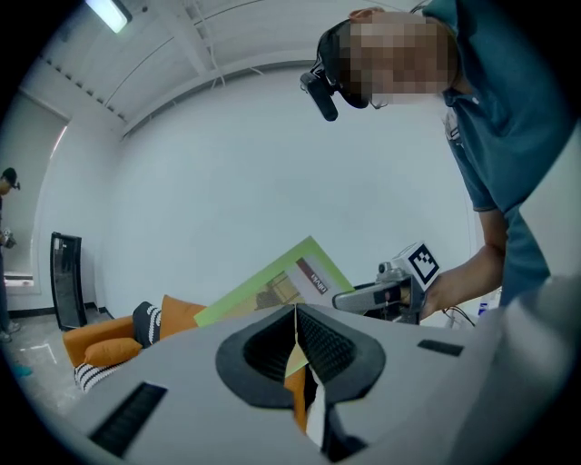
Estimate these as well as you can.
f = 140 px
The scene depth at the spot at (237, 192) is twenty-nine inches.
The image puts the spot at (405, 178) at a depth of twenty-six inches.
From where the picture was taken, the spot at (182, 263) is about twenty-nine inches away.
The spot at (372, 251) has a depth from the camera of twenty-five inches.
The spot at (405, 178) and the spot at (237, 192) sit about thirty-nine inches from each other.
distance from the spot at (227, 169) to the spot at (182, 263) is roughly twenty-six inches
